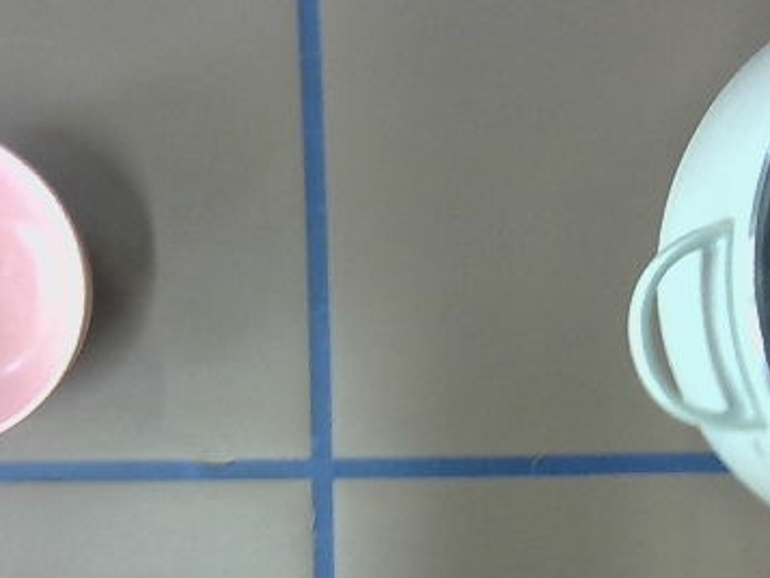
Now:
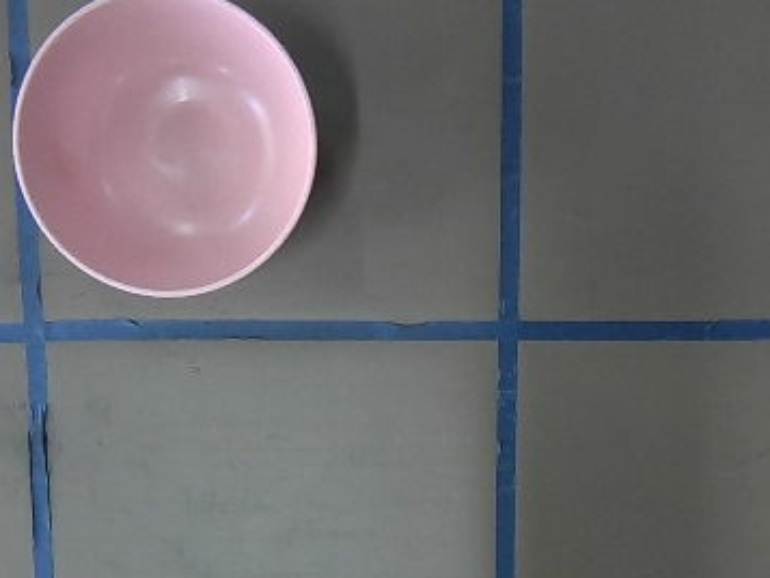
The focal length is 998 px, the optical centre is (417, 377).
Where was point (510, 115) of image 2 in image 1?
[315, 243]
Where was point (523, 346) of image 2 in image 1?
[338, 484]
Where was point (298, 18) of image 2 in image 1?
[87, 143]
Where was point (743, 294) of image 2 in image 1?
[567, 427]
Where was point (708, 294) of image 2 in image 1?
[531, 428]
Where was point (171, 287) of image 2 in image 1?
out of view
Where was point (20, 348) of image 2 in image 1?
out of view
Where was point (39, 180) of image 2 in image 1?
out of view
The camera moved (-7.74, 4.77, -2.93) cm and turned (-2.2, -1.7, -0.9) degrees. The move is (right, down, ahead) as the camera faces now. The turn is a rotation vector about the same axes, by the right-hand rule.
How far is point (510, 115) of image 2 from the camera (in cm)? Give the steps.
Match in image 1: (315, 243)
Lens distortion: small
Corrected for the turn = (315, 243) rotated by (2.2, 1.7, 0.9) degrees = (347, 203)
Shift in x = 347 - 510 = -163 px
Pixels from centre = 347 - 417 = -70 px
Depth = (focal length × move right - pixels from centre × move ahead) / shift = (998 × (-7.74) - (-70) × (-2.93)) / (-163) = (-7724.52 - 205.1) / (-163) = -7929.62 / (-163) = 48.6 cm
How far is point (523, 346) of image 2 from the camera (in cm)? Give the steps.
Match in image 1: (338, 484)
Lens distortion: small
Corrected for the turn = (338, 484) rotated by (2.2, 1.7, 0.9) degrees = (367, 444)
Shift in x = 367 - 523 = -156 px
Pixels from centre = 367 - 417 = -50 px
Depth = (focal length × move right - pixels from centre × move ahead) / shift = (998 × (-7.74) - (-50) × (-2.93)) / (-156) = (-7724.52 - 146.5) / (-156) = -7871.02 / (-156) = 50.5 cm
